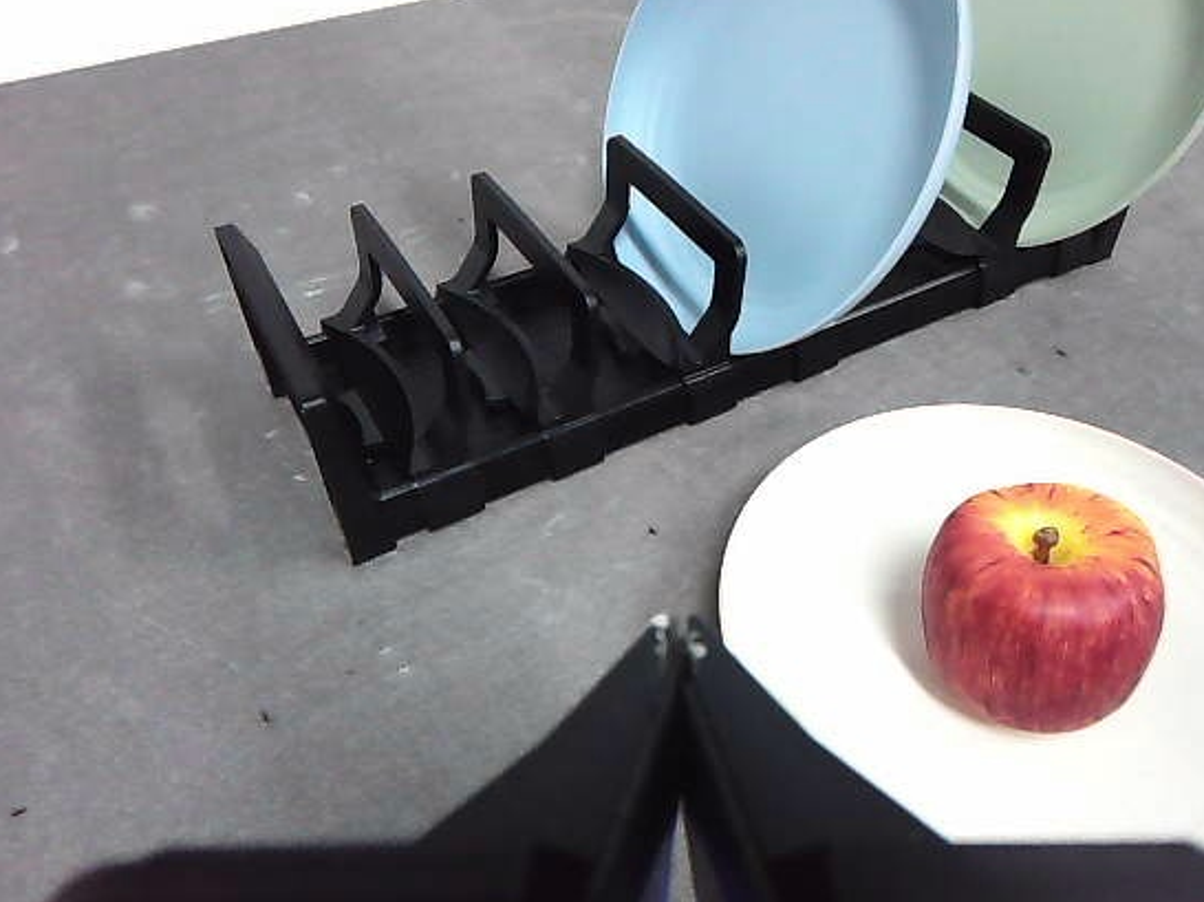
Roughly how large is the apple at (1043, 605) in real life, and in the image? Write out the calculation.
Actual size ≈ 7.5 cm
Endpoints: (1043, 484), (1043, 731)
Size in the image = 731 - 484 = 247 px
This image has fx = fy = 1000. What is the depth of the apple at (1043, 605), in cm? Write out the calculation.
Distance from the camera = focal length × actual size / size in the image = 1000 × 7.5 / 247 = 30.4 cm
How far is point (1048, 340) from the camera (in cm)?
47.3
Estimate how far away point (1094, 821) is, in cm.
29.9
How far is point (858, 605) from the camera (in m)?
0.355
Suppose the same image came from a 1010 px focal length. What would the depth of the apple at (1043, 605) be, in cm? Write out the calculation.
Distance from the camera = focal length × actual size / size in the image = 1010 × 7.5 / 247 = 30.7 cm
